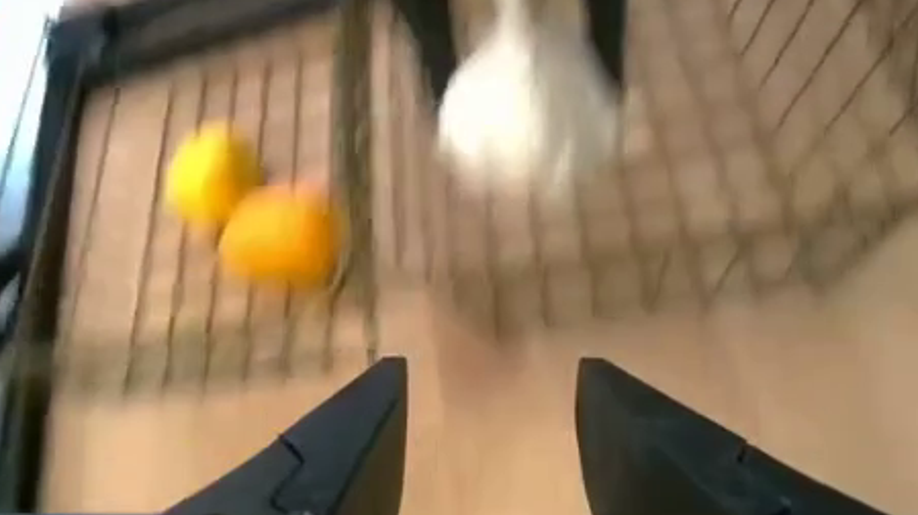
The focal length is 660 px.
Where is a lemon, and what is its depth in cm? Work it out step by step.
Position in the image: (215, 166)
Edges: (175, 212), (244, 142)
Apparent size = sqrt((244 - 175)**2 + (212 - 142)**2) = 98 px
Physical size ~ 5.9 cm
Depth = focal length * physical size / apparent size = 660 * 5.9 / 98 = 39.7 cm
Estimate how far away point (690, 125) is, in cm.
36.1
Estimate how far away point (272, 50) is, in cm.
47.3
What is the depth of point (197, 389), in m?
0.373
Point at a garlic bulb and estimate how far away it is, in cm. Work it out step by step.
Position in the image: (528, 107)
Edges: (439, 120), (581, 39)
Apparent size = sqrt((581 - 439)**2 + (120 - 39)**2) = 163 px
Physical size ~ 5.0 cm
Depth = focal length * physical size / apparent size = 660 * 5.0 / 163 = 20.2 cm
